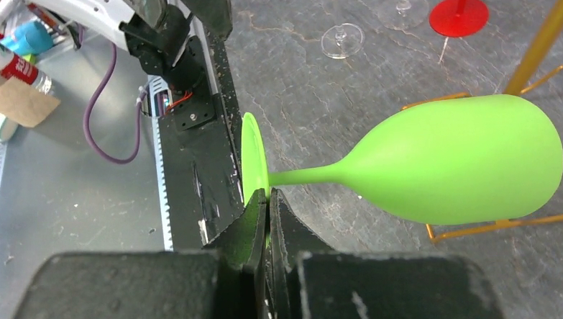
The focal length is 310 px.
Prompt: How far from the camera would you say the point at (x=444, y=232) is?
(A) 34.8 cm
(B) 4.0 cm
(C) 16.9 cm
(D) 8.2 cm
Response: (A) 34.8 cm

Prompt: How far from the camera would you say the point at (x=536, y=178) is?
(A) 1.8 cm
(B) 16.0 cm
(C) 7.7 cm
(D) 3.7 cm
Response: (B) 16.0 cm

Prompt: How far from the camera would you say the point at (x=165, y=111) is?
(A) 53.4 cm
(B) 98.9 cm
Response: (A) 53.4 cm

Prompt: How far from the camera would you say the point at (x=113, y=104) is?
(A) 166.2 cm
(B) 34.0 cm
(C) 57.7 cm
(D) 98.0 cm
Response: (C) 57.7 cm

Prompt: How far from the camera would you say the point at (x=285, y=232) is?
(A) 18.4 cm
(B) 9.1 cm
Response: (B) 9.1 cm

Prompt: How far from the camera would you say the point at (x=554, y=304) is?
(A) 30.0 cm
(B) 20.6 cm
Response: (A) 30.0 cm

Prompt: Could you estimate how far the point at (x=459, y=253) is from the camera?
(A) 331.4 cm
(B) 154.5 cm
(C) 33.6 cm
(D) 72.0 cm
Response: (C) 33.6 cm

